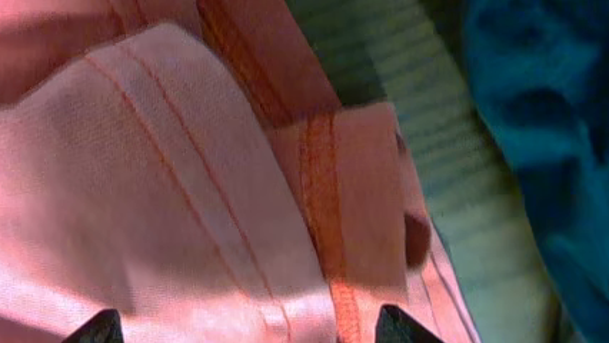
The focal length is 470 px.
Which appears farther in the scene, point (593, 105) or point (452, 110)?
point (452, 110)

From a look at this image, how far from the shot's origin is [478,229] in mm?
132

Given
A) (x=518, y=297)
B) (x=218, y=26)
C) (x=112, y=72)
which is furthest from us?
(x=518, y=297)

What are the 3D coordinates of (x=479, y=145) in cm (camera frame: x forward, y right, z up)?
(12.5, 4.4, 0.7)

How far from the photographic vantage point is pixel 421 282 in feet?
0.43

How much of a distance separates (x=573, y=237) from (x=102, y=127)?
9.1 cm

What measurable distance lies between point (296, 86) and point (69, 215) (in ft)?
0.19

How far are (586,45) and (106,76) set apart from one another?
92 millimetres

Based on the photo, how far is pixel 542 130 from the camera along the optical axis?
94 mm

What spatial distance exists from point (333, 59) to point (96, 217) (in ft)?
0.21

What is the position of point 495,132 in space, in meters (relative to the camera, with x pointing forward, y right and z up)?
(0.097, 0.037, 0.008)

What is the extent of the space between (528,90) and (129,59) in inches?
3.00

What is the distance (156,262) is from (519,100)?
7.9 cm

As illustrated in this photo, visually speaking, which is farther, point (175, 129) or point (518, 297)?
point (518, 297)

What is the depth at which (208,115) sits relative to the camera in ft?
0.28

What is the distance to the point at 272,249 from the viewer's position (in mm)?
95

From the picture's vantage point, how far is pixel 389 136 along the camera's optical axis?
9.4 cm

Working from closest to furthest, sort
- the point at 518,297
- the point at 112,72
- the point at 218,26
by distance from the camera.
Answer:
the point at 112,72
the point at 218,26
the point at 518,297

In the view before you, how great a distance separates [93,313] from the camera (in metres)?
0.10

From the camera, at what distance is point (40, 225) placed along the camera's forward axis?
90mm

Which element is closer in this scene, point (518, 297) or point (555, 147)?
point (555, 147)

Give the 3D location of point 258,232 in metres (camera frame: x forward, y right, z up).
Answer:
(0.093, -0.010, -0.012)

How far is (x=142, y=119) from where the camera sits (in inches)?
3.22
